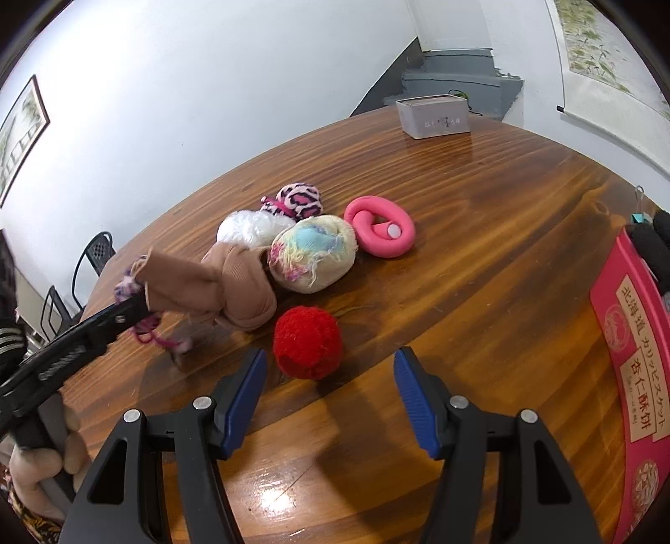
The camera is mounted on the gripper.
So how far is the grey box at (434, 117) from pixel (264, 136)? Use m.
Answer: 1.501
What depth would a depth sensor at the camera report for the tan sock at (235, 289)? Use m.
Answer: 0.153
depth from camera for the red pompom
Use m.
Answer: 0.123
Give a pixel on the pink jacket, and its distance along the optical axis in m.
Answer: Not in this picture.
